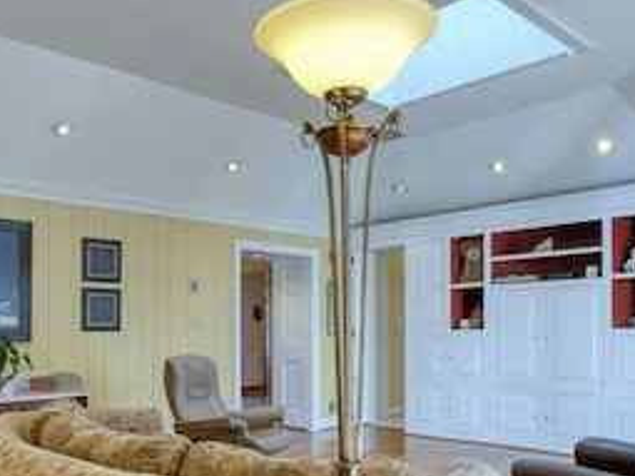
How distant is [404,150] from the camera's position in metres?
6.71

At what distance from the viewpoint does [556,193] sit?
6.73 metres

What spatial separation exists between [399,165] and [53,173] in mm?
3361

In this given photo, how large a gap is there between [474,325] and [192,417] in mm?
3466

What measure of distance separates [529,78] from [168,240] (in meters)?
3.51

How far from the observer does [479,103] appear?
560 centimetres

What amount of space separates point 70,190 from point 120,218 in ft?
1.88

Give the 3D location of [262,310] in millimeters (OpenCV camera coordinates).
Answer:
(-953, 1255, 10907)

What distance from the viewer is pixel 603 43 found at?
449 centimetres

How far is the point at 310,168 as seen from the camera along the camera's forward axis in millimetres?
6974

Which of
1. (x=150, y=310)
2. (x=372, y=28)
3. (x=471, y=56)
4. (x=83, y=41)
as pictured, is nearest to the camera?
(x=372, y=28)

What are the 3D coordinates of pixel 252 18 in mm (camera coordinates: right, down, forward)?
(-392, -1212, 3961)

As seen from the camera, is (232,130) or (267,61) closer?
(267,61)

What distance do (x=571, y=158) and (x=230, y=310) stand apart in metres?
3.57

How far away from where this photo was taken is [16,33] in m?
4.16

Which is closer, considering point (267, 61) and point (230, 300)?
point (267, 61)

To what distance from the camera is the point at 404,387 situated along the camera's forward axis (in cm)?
789

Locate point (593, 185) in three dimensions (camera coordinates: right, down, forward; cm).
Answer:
(254, -43, 653)

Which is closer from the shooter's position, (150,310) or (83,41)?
(83,41)

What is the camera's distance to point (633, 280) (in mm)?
6340

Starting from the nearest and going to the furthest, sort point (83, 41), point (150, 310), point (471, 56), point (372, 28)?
point (372, 28) < point (83, 41) < point (471, 56) < point (150, 310)

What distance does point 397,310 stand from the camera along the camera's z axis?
8911 mm

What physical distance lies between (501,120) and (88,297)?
391 cm
